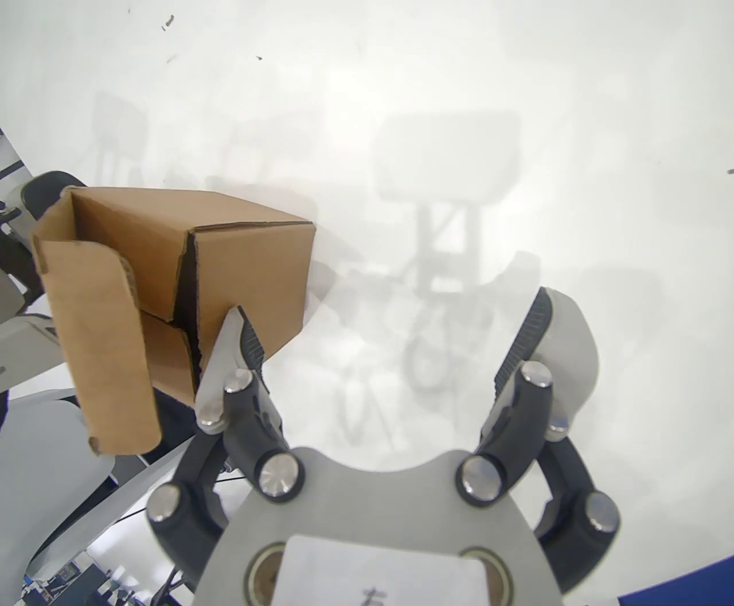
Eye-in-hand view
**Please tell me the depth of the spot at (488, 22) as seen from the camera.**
11.3cm

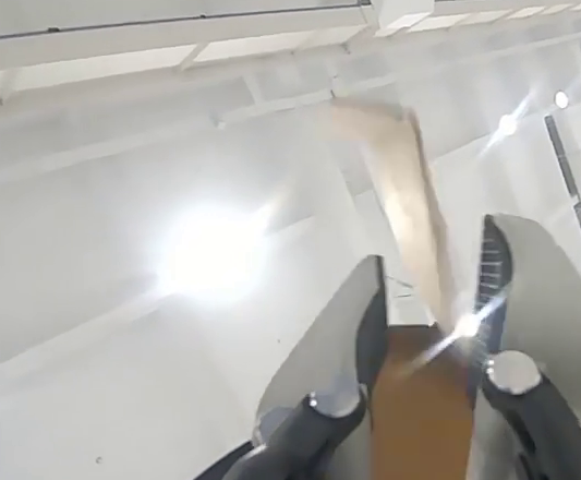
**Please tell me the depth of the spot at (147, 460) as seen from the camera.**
321.1cm

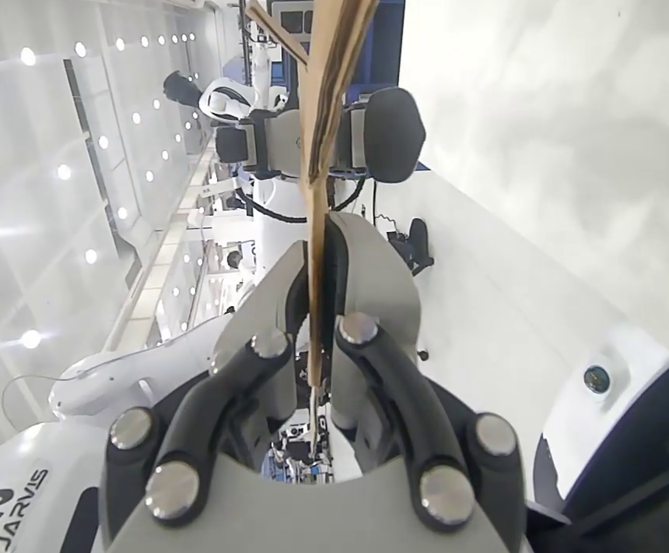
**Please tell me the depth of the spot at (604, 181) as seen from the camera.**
28.2cm

